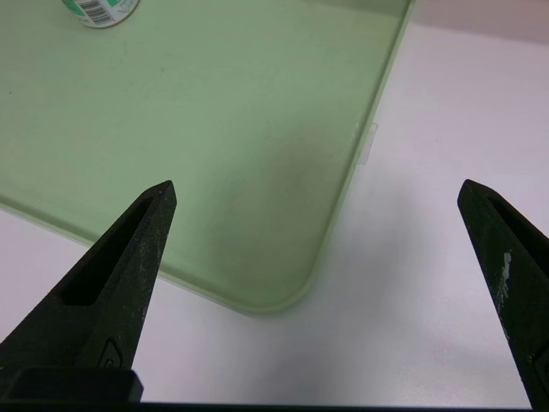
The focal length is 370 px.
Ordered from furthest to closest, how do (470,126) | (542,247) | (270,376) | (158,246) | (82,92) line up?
(82,92), (470,126), (270,376), (158,246), (542,247)

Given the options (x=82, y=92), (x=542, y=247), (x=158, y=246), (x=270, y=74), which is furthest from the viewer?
(x=82, y=92)

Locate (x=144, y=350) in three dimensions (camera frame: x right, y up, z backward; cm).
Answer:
(-7.9, -8.8, -22.7)

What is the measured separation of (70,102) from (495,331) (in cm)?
33.3

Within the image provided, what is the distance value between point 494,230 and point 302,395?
0.152m

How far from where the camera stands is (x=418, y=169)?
9.00 inches

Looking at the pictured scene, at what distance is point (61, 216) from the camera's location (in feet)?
0.872

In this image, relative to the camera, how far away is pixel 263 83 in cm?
26.7

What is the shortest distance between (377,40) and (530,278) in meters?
0.226

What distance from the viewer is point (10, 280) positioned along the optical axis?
0.259 m

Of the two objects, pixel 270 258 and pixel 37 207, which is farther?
pixel 37 207

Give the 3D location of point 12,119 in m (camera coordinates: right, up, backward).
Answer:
(-0.211, 0.070, -0.302)

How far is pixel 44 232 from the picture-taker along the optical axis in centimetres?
26.5

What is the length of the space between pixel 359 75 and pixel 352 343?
0.174 m

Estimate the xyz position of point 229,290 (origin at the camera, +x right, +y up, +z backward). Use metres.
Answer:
(-0.027, -0.052, -0.226)

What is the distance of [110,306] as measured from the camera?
74mm

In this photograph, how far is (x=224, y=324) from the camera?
0.222 meters

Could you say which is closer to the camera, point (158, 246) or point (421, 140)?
point (158, 246)

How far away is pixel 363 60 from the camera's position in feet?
0.845

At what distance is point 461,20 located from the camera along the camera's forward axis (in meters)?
0.255

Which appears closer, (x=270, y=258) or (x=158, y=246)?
(x=158, y=246)

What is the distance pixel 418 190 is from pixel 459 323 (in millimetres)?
79

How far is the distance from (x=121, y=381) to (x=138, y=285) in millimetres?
36
